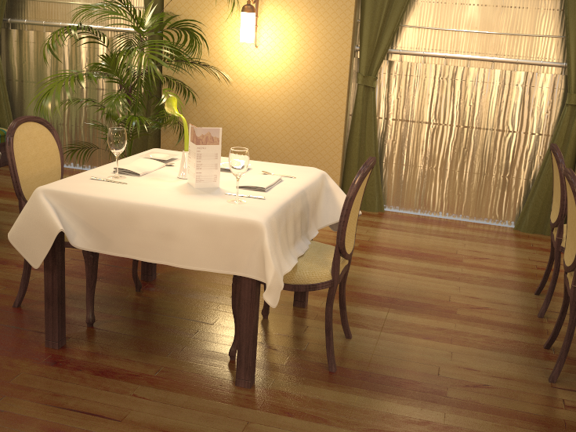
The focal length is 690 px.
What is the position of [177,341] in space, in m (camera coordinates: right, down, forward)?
(-0.52, 0.59, 3.33)

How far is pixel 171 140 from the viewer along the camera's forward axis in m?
6.18

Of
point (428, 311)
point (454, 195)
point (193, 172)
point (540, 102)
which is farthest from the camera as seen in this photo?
point (454, 195)

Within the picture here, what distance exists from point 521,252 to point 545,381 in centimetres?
198

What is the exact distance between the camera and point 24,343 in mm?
3218

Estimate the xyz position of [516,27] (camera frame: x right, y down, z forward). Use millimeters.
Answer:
(1797, -1477, 5386)

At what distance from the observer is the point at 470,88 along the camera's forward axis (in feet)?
18.2

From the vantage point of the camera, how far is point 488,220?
18.9ft

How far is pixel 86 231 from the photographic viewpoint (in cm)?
293

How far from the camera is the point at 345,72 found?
561cm

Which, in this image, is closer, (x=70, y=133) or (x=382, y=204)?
(x=382, y=204)

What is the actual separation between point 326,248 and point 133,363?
3.31ft

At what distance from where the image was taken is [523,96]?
5468 mm

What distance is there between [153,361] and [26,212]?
2.81 ft

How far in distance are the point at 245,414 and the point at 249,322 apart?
360 millimetres

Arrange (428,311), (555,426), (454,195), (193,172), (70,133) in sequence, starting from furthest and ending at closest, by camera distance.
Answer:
(70,133) > (454,195) > (428,311) > (193,172) > (555,426)

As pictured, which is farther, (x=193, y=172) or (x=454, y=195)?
(x=454, y=195)

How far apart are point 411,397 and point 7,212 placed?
3472 millimetres

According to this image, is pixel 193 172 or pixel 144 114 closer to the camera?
pixel 193 172

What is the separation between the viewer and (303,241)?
3268mm

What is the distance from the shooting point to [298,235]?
319 centimetres

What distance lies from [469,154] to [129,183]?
3.39 meters

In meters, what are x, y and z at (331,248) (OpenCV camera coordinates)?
(0.20, 0.15, 3.28)
